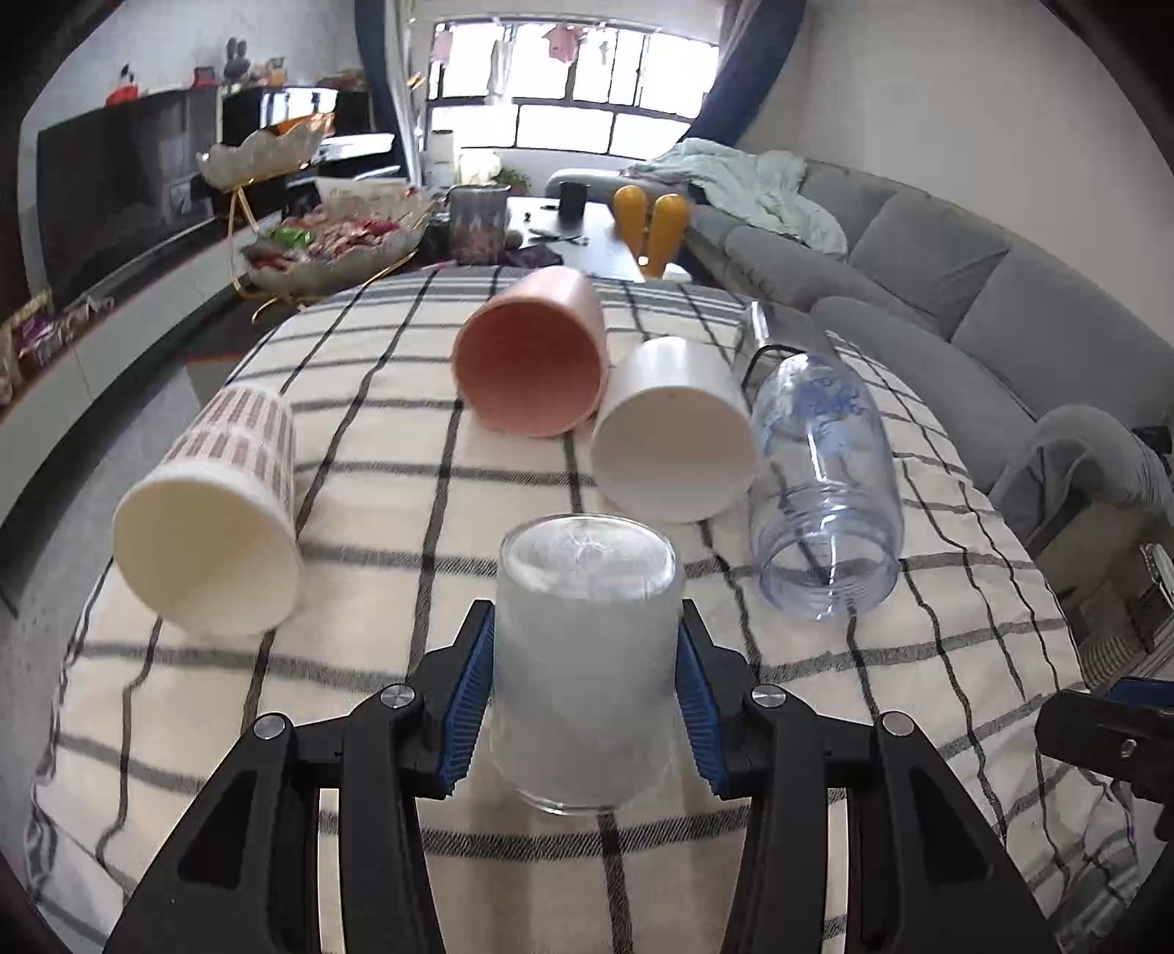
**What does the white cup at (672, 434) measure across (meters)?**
0.061 m.

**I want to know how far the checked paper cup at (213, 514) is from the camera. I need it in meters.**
0.099 m.

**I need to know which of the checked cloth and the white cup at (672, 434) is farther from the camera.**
The checked cloth.

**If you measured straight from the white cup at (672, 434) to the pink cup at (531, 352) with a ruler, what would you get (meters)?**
0.083 m.

